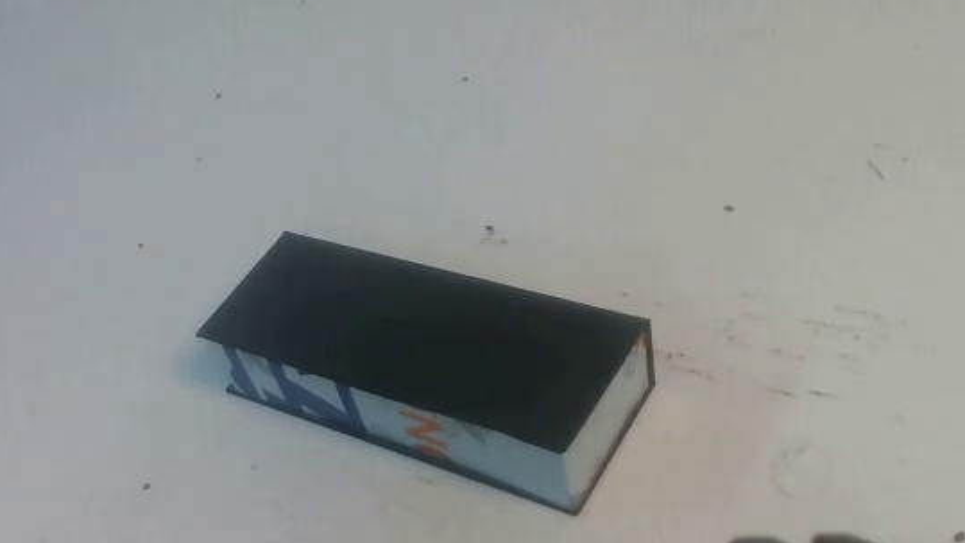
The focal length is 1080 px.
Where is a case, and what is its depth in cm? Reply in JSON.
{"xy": [430, 357], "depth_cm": 42.3}
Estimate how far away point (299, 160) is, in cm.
59.6
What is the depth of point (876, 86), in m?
0.53
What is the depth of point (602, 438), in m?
0.41
